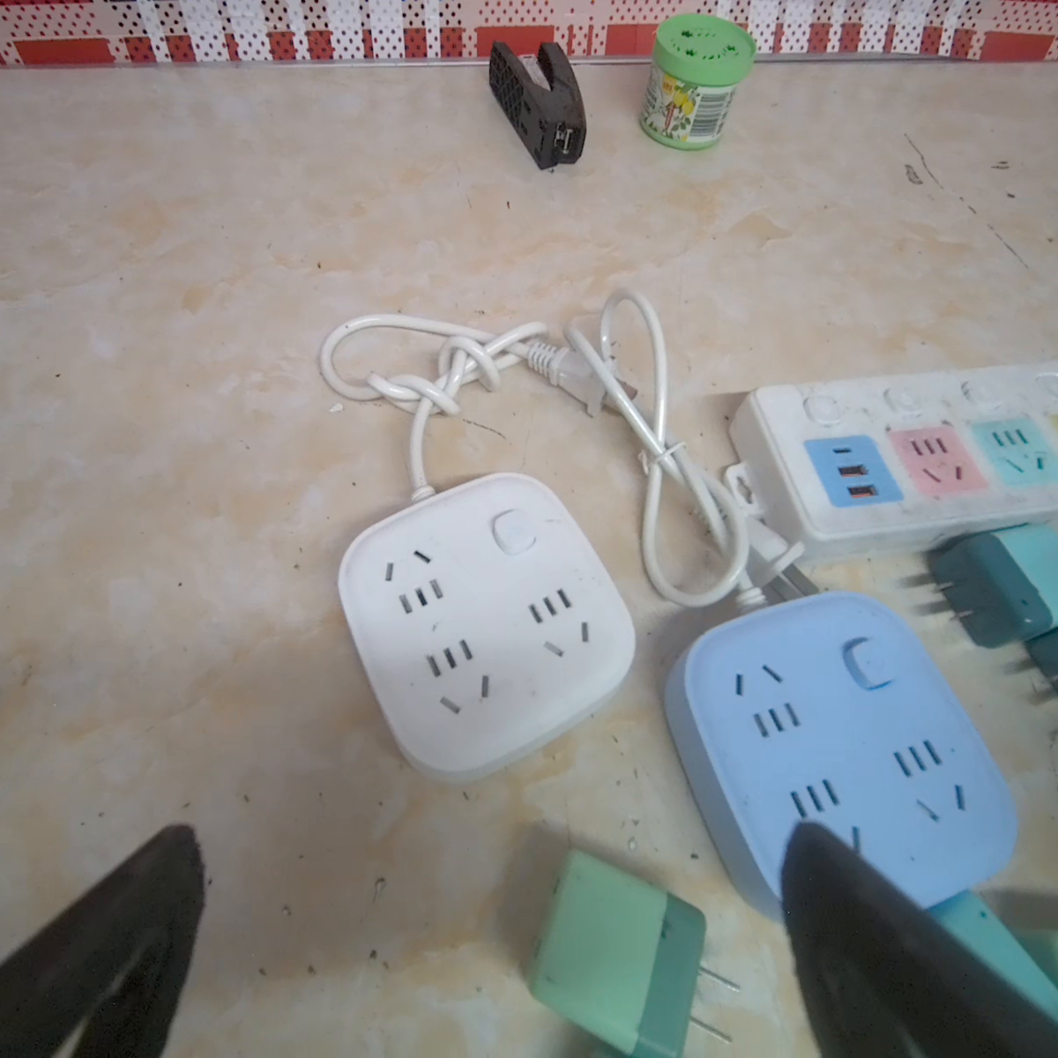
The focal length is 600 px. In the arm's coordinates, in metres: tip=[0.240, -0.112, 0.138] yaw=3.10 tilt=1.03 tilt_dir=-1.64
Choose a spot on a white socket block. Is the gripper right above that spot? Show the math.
White socket block: pixel (483, 631)
Going straight down, the gripper lands at: (467, 896)
Error right in the image: about 0.004 m
Error up in the image: about 0.077 m
Image right, in the arm's axes = (cos(yaw), sin(yaw)) = (cos(3.10), sin(3.10)) = (-0.999, 0.042)
Image up, in the arm's axes = (-sin(yaw), cos(yaw)) = (-0.042, -0.999)
Move = error right * image right + error up * image up = 0.004 * (-0.999, 0.042) + 0.077 * (-0.042, -0.999) = (-0.007, -0.077) m
New position = tip + move = (0.240, -0.112) + (-0.007, -0.077) = (0.233, -0.189) m
Distance to move = sqrt((-0.007)^2 + (-0.077)^2) = 0.077 m
Lined up (within 0.02 m)? 0.077 >= 0.02, so no
